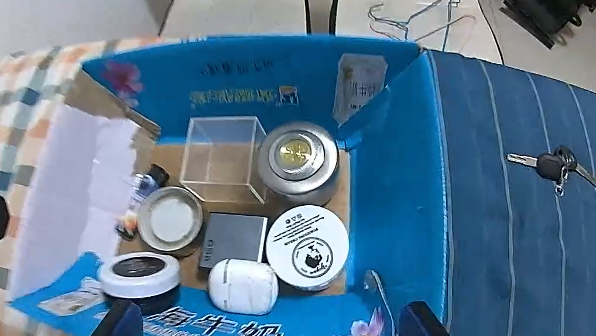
the white-lidded tin near 306,243 width across: 6.6 centimetres
